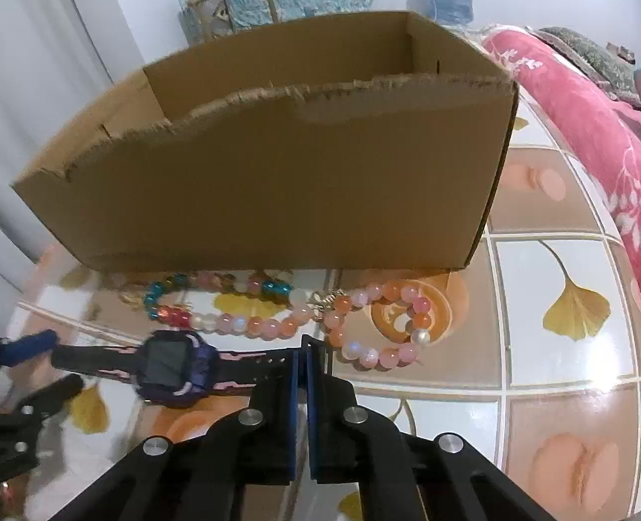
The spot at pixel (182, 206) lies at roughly 14 centimetres from the camera.
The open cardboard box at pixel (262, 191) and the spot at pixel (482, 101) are 10 centimetres apart.
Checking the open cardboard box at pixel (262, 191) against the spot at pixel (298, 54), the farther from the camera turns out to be the spot at pixel (298, 54).
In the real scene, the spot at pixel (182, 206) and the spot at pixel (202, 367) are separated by 8 centimetres, point to point.
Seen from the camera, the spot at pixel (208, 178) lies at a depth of 12 centimetres.
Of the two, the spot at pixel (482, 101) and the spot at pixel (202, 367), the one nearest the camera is the spot at pixel (482, 101).
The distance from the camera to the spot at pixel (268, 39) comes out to 24 centimetres.
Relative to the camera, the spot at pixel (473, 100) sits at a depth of 9 centimetres.
